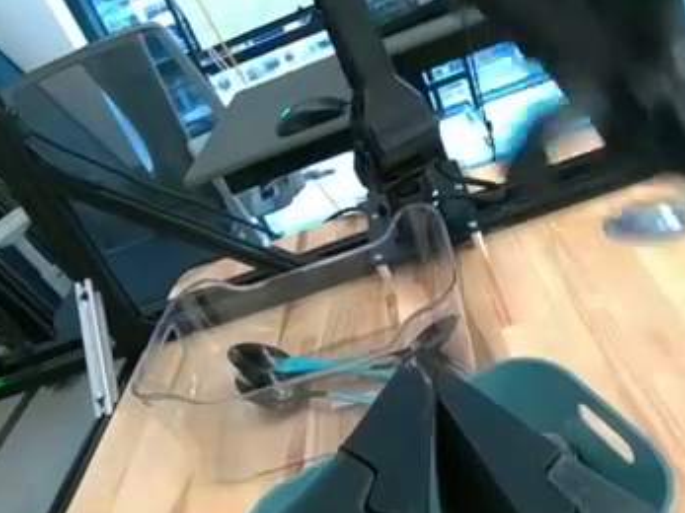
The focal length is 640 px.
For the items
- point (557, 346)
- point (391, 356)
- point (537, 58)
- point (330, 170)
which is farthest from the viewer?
point (330, 170)

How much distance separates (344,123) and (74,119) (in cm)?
124.3

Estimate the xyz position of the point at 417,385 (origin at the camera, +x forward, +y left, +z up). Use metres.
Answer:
(0.096, -0.012, -0.020)

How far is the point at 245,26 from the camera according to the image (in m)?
3.000

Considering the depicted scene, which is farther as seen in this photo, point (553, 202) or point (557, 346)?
point (553, 202)

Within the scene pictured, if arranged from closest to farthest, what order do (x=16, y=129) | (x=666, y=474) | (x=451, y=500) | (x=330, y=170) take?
(x=451, y=500)
(x=666, y=474)
(x=16, y=129)
(x=330, y=170)

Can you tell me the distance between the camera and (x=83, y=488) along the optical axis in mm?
571

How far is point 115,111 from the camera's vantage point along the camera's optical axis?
6.593 ft

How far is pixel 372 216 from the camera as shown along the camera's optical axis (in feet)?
2.455

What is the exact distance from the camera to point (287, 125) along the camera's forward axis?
3.607 ft

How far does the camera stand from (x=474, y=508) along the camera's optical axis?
7.4 cm

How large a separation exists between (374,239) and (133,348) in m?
0.310

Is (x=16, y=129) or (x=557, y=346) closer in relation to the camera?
(x=557, y=346)

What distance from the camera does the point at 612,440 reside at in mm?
327

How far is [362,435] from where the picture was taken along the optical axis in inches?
3.05

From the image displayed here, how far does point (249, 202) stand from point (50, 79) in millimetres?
1149

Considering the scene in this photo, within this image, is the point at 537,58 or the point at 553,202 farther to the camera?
the point at 553,202

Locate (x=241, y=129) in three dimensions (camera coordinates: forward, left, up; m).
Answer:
(1.248, 0.190, 0.242)

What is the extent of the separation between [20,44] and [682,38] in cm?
340.1

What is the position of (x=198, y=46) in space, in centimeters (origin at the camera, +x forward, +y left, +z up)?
(303.8, 66.0, 96.7)

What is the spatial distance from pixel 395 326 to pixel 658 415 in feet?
0.847

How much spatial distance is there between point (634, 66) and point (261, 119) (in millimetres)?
1017

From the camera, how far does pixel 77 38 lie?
10.713ft
